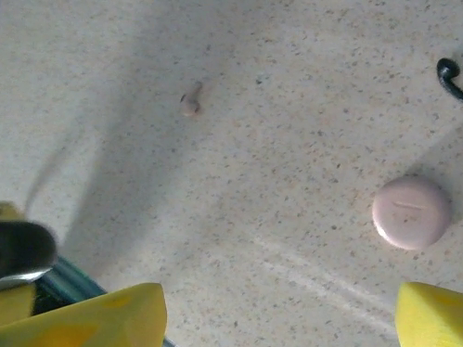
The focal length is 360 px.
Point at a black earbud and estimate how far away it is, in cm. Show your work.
Position in the image: (448, 70)
Edges: (443, 57), (458, 100)
Size in the image = √((458 − 443)² + (100 − 57)²) = 46 px
Real size ≈ 3.0 cm
Distance from the camera = focal length × real size / size in the image = 360 × 3.0 / 46 = 23.5 cm
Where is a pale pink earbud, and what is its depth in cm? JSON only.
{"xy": [191, 104], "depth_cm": 33.7}
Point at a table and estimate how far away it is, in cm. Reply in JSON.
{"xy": [282, 50], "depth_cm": 29.9}
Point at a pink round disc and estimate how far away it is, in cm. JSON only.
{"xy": [410, 212], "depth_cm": 23.6}
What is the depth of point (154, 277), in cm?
38.3
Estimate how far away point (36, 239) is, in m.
0.125
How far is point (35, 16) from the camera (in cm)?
46.8
